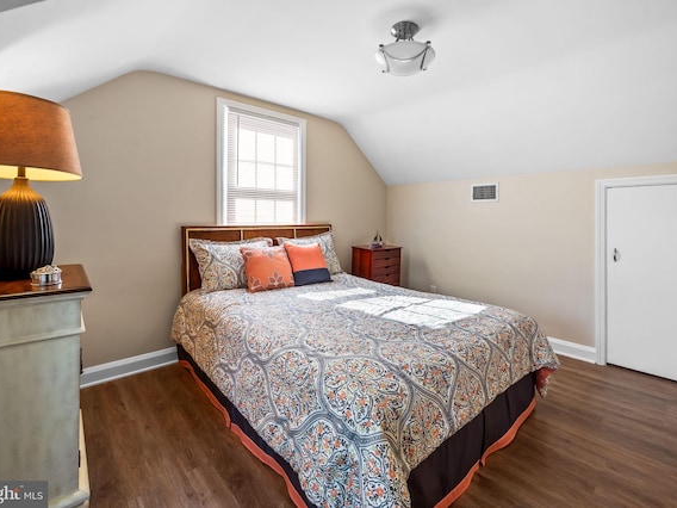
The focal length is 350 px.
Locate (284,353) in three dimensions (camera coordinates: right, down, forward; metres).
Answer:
(-0.26, 0.47, 1.64)

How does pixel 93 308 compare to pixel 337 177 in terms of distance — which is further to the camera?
pixel 337 177

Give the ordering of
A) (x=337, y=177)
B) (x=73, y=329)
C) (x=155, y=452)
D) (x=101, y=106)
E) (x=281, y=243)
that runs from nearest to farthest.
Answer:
(x=73, y=329) → (x=155, y=452) → (x=101, y=106) → (x=281, y=243) → (x=337, y=177)

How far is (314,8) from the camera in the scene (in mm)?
1928

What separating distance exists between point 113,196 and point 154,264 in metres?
0.60

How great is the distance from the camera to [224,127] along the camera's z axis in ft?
10.7

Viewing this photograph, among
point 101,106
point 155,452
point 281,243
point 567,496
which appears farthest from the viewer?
point 281,243

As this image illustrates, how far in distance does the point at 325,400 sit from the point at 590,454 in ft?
5.11

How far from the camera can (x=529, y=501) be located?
1512 millimetres

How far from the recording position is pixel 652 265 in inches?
107

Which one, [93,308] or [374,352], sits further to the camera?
[93,308]

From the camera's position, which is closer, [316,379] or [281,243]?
[316,379]

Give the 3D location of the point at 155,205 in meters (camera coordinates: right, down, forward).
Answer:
(-1.52, -0.40, 2.91)

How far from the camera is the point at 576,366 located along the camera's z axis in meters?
2.93

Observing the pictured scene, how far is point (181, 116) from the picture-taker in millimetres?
3015

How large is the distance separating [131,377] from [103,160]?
1690mm

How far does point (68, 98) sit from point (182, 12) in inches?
48.8

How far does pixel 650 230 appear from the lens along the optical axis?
2.70 m

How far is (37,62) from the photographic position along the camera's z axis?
5.60 ft

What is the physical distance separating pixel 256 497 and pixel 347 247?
3075 mm

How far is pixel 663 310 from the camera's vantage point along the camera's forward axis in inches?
105

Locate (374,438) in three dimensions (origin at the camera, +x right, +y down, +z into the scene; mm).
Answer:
(122, 614, 1149)

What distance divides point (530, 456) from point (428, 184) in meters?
3.14
